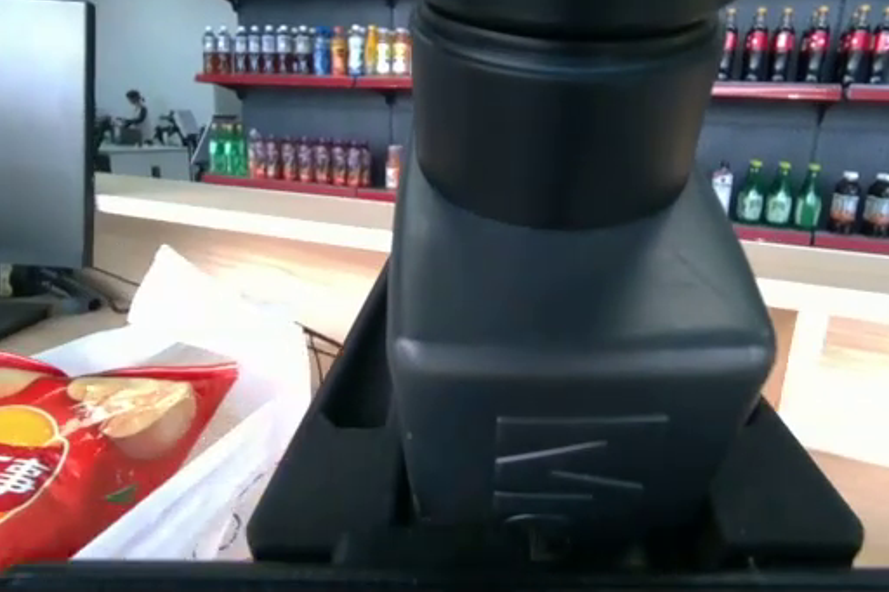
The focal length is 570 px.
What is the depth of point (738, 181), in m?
1.723
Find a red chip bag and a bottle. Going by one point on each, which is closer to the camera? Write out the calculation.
Red chip bag: at (56, 447), depth ≈ 25.9 cm
Bottle: at (886, 28), depth ≈ 146.3 cm
Compare the depths: 25.9 < 146.3
Closer: red chip bag
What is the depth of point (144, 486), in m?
0.278
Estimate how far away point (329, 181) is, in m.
2.013
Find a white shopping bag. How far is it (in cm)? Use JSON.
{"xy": [191, 311], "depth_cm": 31.7}
